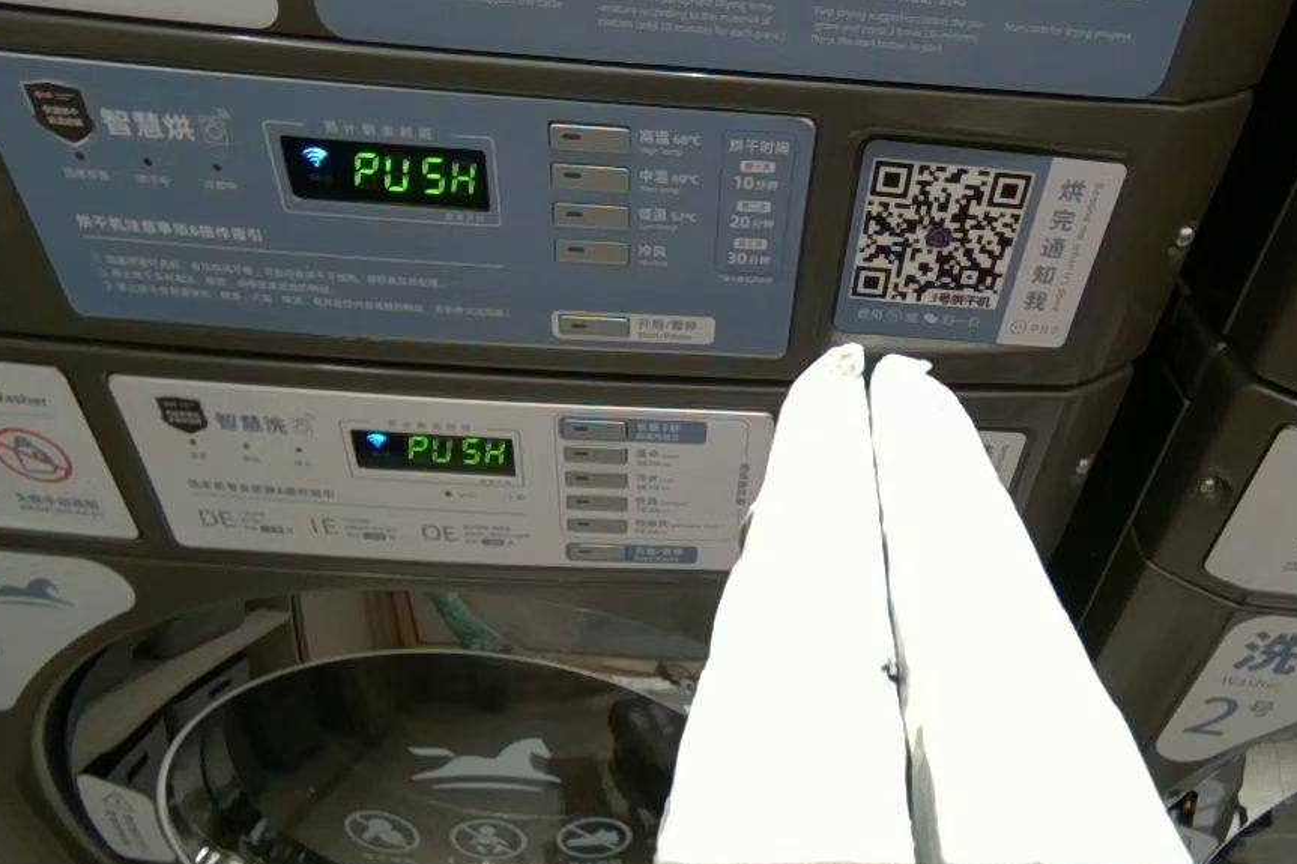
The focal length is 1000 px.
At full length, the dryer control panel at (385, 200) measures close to 28.0 centimetres.
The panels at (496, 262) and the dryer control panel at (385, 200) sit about 4.3 centimetres from each other.
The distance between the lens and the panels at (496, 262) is 37.3 centimetres.
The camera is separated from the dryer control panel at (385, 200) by 35.5 centimetres.
